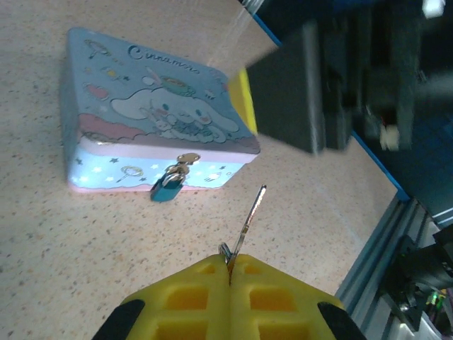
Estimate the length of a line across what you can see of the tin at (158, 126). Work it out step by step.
True size ≈ 13.9 cm
Edge pixels: (153, 185), (166, 53)
Size in pixels = √((166 − 153)² + (185 − 53)²) = 133 px
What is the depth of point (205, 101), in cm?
28.2
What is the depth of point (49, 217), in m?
0.212
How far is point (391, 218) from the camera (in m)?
0.557
